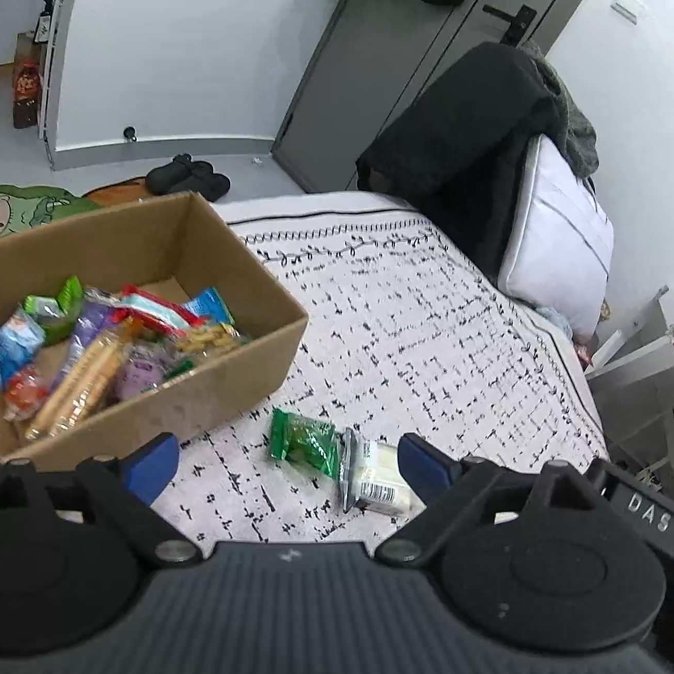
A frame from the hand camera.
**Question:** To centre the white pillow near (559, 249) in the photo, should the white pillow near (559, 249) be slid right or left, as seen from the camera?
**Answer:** left

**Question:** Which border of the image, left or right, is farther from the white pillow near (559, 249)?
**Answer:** left

